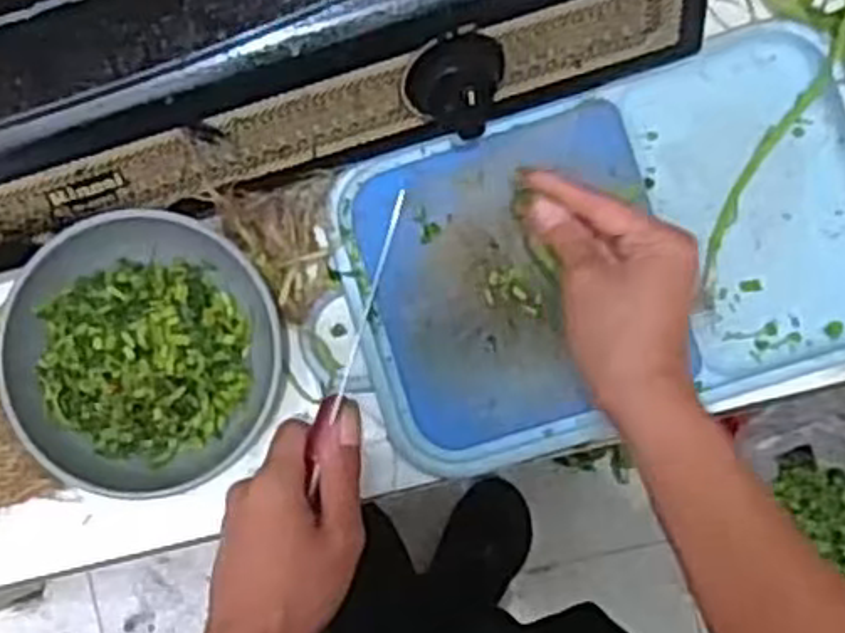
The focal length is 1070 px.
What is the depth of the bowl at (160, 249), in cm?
62.2
